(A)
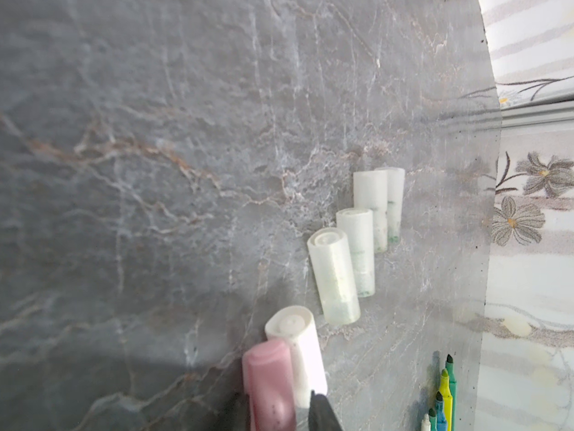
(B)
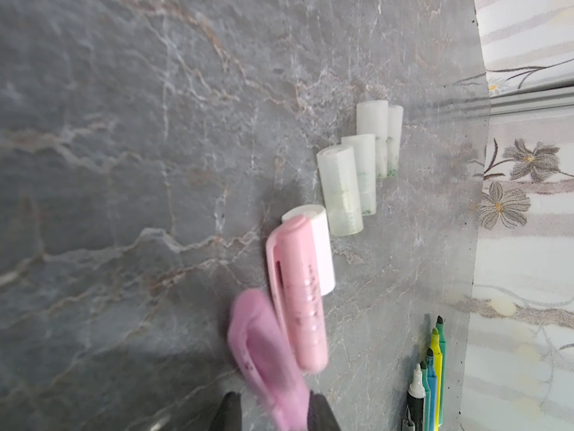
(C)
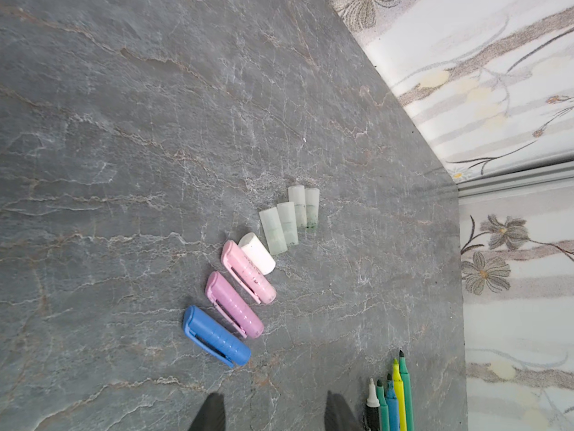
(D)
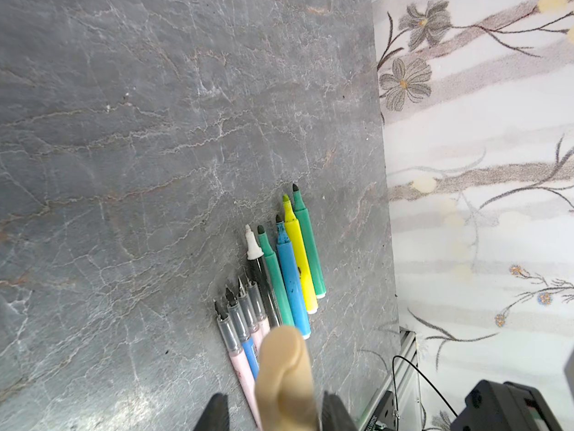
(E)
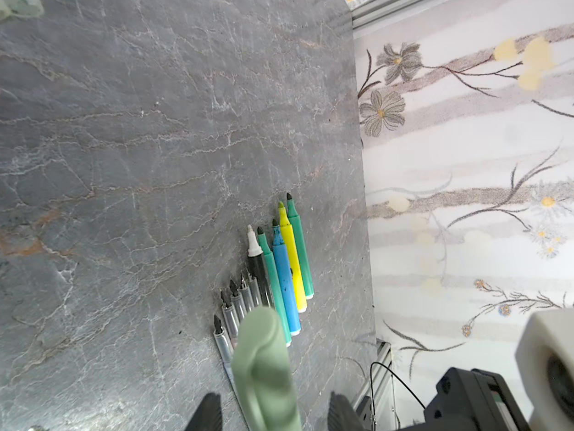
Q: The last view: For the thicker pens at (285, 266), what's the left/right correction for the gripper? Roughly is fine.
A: right 12 mm
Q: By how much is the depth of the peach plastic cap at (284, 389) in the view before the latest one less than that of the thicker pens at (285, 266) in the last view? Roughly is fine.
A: 256 mm
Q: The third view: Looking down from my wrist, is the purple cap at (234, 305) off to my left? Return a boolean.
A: true
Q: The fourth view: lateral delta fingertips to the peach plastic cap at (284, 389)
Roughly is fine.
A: right 2 mm
